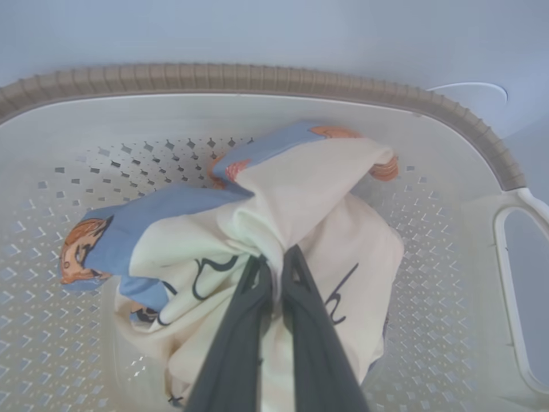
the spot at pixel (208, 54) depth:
12.3 cm.
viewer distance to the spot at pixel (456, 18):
11.1 cm.
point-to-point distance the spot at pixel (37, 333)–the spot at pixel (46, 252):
4.9 cm.
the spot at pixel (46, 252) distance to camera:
17.3 cm.
